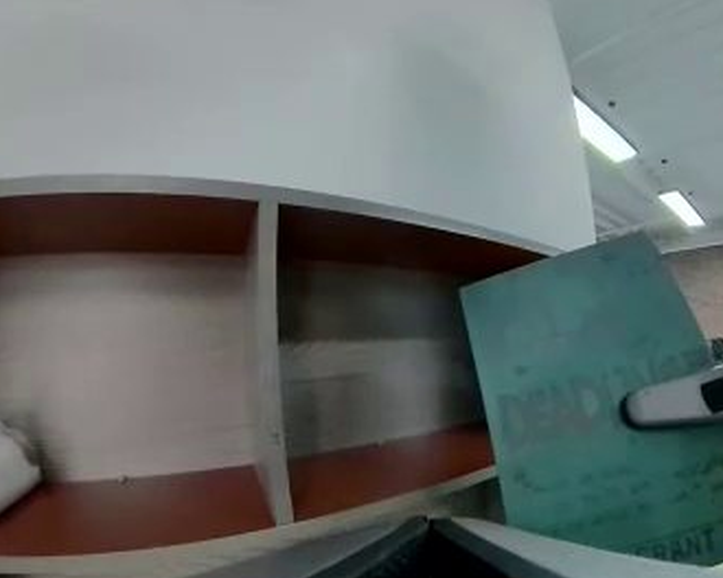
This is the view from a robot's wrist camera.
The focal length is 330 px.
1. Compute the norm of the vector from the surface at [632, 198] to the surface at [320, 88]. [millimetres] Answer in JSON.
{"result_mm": 4265}
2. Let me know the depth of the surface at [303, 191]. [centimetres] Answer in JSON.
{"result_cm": 22.1}
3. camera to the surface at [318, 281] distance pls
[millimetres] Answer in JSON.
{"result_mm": 353}
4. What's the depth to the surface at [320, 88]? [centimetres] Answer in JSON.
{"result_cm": 39.0}
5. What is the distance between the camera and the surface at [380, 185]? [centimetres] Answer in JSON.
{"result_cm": 40.1}
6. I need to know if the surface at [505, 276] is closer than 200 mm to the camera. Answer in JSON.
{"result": false}
